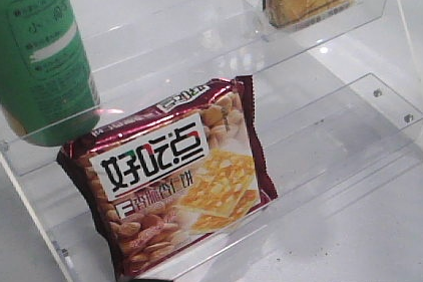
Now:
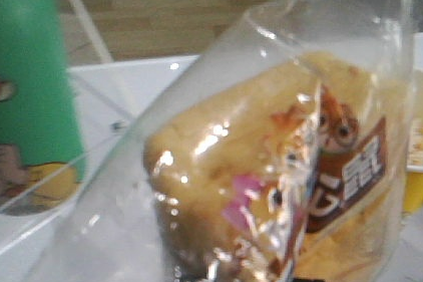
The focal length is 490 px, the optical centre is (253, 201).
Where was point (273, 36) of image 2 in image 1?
out of view
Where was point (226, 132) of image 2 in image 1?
out of view
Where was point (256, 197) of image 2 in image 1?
out of view
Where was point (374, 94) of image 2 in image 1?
out of view
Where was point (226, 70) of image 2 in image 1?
out of view
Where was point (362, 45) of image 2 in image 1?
out of view
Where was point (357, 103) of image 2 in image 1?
out of view
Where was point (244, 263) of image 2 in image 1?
out of view
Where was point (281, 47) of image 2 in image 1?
out of view
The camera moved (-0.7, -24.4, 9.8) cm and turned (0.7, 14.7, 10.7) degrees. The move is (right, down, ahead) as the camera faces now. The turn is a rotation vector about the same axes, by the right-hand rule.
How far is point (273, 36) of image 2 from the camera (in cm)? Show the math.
In image 1: out of view, so can't triangulate
Estimated depth ≈ 16.1 cm
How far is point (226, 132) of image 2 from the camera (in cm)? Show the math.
In image 1: out of view, so can't triangulate
Estimated depth ≈ 10.7 cm
